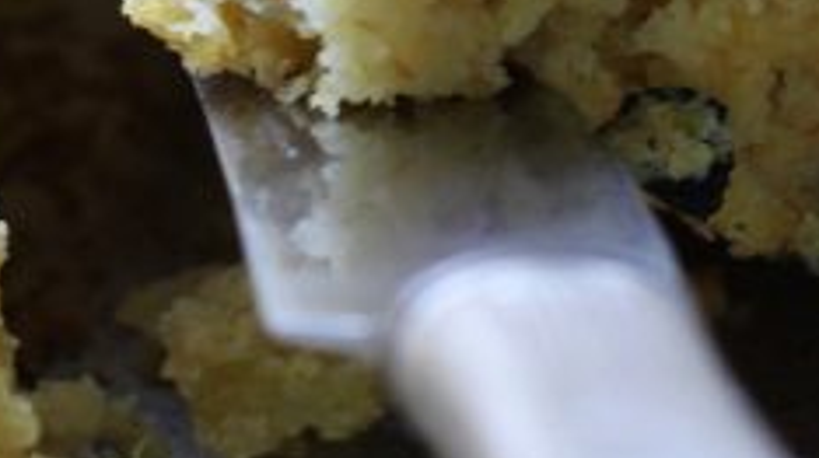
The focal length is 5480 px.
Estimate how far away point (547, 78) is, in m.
0.383
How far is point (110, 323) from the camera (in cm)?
42.2
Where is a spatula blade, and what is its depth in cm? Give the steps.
Position in the image: (411, 204)
Edges: (236, 208), (635, 194)
Apparent span = √((635 − 236)² + (208 − 194)²) = 399 px
Real span ≈ 2.7 cm
Distance = focal length × real span / apparent span = 5480 × 2.7 / 399 = 37.1 cm
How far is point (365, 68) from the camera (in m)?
0.376
